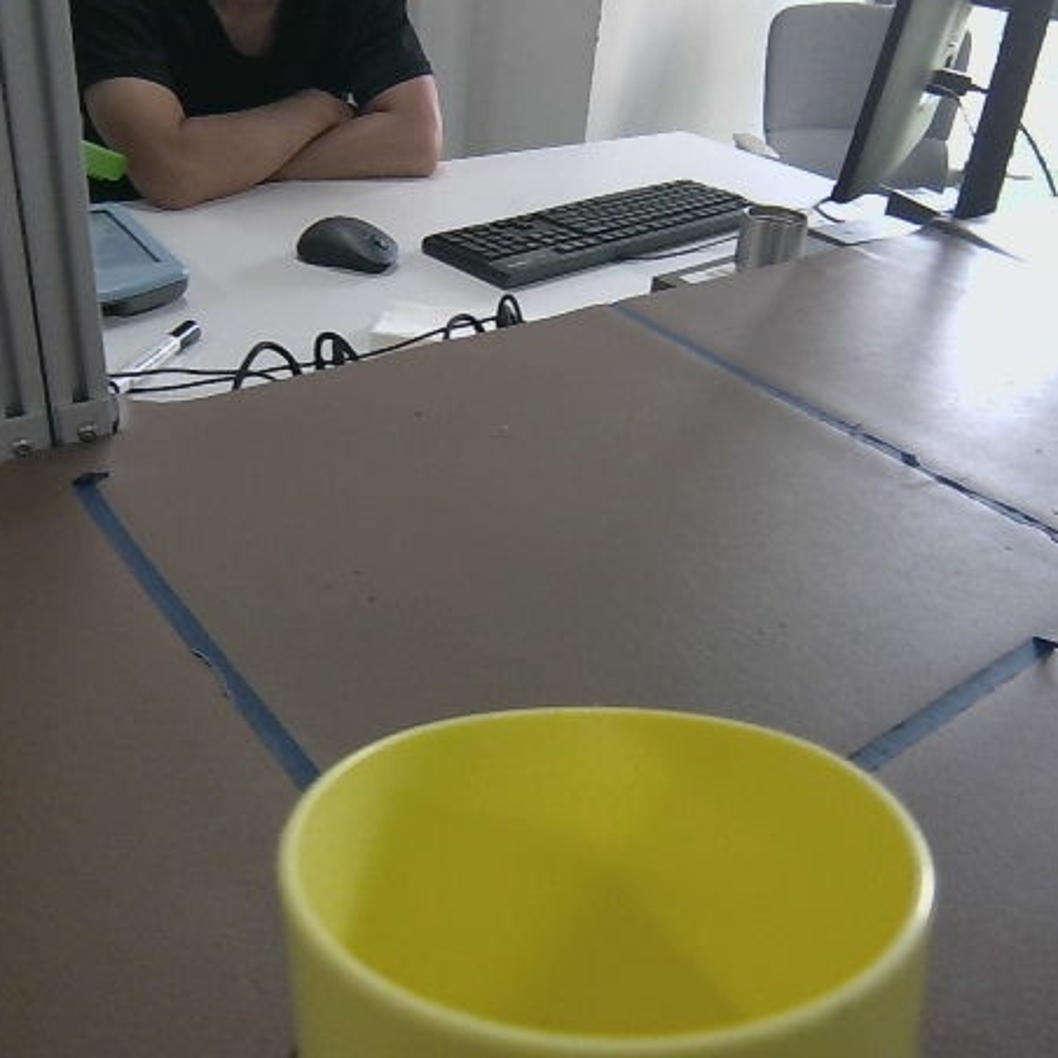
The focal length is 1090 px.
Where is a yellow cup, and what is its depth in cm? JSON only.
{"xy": [567, 881], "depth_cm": 16.0}
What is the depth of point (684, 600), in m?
0.495
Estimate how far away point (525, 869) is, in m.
0.159
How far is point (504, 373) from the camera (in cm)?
68.8
